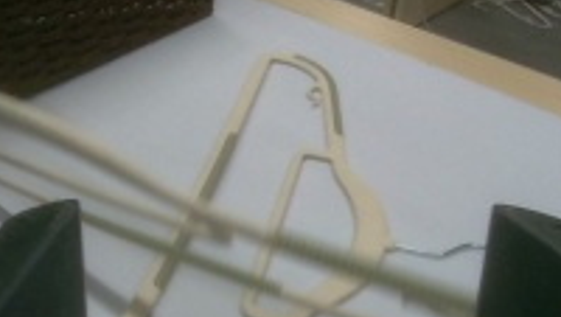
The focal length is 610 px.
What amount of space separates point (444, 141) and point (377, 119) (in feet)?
0.17

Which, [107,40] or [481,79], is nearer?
[107,40]

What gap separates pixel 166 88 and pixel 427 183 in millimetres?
217

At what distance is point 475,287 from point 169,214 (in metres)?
0.18

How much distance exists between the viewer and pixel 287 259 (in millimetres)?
354

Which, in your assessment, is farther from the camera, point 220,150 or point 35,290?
point 220,150

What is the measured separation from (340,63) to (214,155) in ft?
0.56

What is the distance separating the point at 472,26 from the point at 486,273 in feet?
7.22

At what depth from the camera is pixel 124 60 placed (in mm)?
524

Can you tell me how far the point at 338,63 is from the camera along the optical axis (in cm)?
54.2

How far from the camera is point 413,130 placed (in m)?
0.47

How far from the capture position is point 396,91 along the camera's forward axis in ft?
1.67

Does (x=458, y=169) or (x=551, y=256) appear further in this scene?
(x=458, y=169)

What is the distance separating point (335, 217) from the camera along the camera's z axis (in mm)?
386

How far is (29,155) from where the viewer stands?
0.41 m

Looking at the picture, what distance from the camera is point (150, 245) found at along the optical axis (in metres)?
0.35

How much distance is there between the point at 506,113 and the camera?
0.49m

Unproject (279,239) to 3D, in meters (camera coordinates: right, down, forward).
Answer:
(-0.001, 0.047, 0.354)

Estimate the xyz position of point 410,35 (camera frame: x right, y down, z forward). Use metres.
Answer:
(0.130, -0.123, 0.637)

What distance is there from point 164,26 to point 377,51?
19.3 cm

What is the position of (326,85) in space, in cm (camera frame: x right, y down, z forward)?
(3.6, -5.9, 50.7)

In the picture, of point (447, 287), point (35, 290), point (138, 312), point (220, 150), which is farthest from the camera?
point (220, 150)

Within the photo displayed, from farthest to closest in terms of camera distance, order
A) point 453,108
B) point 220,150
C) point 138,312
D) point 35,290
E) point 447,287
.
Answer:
point 453,108, point 220,150, point 447,287, point 138,312, point 35,290
